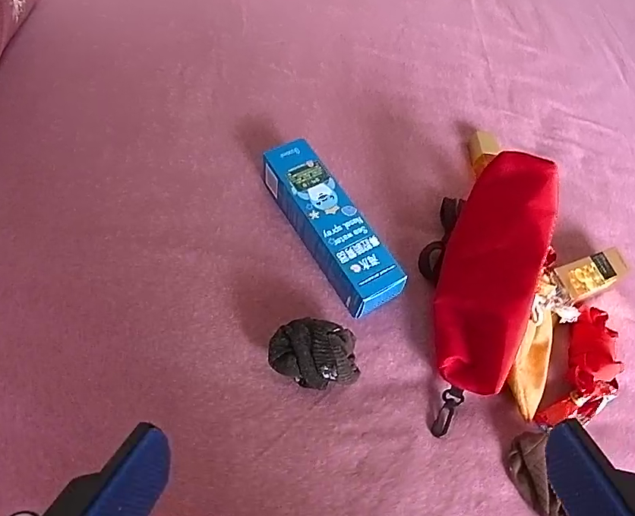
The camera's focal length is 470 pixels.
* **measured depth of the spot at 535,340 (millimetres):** 376
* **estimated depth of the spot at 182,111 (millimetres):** 484
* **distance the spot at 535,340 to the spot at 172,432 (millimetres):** 317
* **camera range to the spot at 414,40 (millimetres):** 599
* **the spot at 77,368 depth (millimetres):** 344
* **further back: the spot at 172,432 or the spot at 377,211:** spot at 377,211
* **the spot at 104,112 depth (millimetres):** 471
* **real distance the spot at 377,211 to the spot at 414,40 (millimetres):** 307
